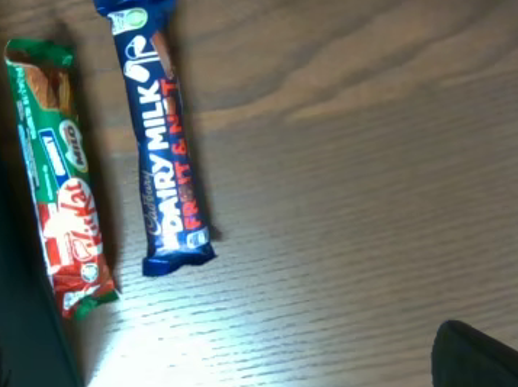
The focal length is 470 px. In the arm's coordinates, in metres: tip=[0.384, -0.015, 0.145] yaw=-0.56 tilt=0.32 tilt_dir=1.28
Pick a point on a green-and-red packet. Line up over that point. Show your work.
Green-and-red packet: pixel (39, 61)
Where the gripper would land: (239, 218)
Error right in the picture: about -0.094 m
Error up in the picture: about 0.079 m
Picture right, in the arm's axes = (cos(yaw), sin(yaw)) = (cos(-0.56), sin(-0.56)) = (0.847, -0.531)
Picture up, in the arm's axes = (-sin(yaw), cos(yaw)) = (0.531, 0.847)
Move = error right * picture right + error up * picture up = -0.094 * (0.847, -0.531) + 0.079 * (0.531, 0.847) = (-0.038, 0.117) m
Target = tip + move = (0.384, -0.015) + (-0.038, 0.117) = (0.346, 0.102) m
Length of the move = sqrt((-0.038)^2 + 0.117^2) = 0.123 m
Already lined up (within 0.02 m)? 0.123 >= 0.02, so no
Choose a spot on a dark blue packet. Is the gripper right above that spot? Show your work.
Dark blue packet: pixel (134, 0)
Where the gripper would land: (239, 218)
Error right in the picture: about -0.049 m
Error up in the picture: about 0.106 m
Picture right, in the arm's axes = (cos(yaw), sin(yaw)) = (cos(-0.56), sin(-0.56)) = (0.847, -0.531)
Picture up, in the arm's axes = (-sin(yaw), cos(yaw)) = (0.531, 0.847)
Move = error right * picture right + error up * picture up = -0.049 * (0.847, -0.531) + 0.106 * (0.531, 0.847) = (0.015, 0.116) m
Target = tip + move = (0.384, -0.015) + (0.015, 0.116) = (0.399, 0.101) m
Length of the move = sqrt(0.015^2 + 0.116^2) = 0.117 m
Lined up (within 0.02 m)? 0.117 >= 0.02, so no
